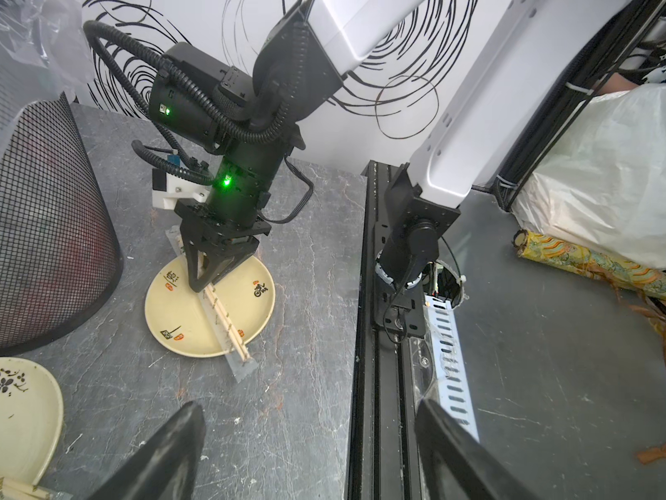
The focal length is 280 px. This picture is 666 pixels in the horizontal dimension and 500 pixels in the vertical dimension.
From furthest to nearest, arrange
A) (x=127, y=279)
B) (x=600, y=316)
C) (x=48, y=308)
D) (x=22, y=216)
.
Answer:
(x=600, y=316) > (x=127, y=279) > (x=48, y=308) > (x=22, y=216)

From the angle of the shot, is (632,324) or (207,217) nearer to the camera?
(207,217)

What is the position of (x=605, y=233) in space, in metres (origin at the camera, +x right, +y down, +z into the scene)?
(0.468, -0.026, 0.528)

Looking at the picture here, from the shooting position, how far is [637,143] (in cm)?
48.0

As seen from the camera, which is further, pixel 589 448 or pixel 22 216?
pixel 589 448

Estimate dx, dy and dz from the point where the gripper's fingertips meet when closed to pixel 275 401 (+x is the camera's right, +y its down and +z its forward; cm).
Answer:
(-5.3, 9.9, 19.6)

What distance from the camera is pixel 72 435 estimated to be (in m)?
0.231

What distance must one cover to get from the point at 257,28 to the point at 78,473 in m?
0.639

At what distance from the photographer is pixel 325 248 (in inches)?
17.76

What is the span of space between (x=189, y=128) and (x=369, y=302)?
0.292 meters

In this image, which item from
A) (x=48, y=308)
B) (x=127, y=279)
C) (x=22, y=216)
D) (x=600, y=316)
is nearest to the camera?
(x=22, y=216)

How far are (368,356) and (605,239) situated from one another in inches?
19.20

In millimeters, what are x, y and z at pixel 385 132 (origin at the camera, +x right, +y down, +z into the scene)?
(109, -235, 615)

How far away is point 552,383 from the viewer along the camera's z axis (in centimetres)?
38.3

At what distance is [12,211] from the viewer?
0.616 ft

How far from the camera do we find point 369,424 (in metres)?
0.299

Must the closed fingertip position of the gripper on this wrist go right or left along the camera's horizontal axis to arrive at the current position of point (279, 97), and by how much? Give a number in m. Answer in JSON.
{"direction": "left", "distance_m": 0.034}

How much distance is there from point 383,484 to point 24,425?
13.04 inches

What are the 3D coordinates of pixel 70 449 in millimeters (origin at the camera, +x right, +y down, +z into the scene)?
(-232, 165, 224)

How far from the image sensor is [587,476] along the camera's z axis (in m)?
0.321

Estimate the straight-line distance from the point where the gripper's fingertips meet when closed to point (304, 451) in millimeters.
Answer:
221

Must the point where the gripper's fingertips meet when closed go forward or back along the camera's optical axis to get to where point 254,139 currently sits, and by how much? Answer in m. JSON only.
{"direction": "forward", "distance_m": 0.147}

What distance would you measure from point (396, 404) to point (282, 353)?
0.452 feet

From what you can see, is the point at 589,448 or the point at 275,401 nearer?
the point at 275,401

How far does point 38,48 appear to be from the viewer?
0.163 metres

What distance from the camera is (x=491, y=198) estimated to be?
2.156 feet

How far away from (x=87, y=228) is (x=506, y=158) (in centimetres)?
72.4
